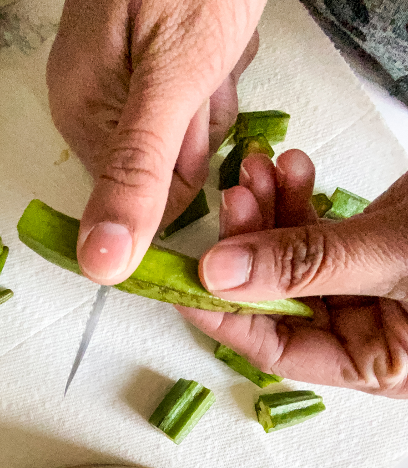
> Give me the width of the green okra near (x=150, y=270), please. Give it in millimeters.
14 millimeters
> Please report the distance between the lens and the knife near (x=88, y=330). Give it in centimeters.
22.5 centimeters
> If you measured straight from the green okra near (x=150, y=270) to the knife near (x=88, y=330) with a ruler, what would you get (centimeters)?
6.4 centimeters
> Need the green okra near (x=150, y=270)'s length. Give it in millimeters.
84 millimeters
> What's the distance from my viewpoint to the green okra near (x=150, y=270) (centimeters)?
17.2 centimeters
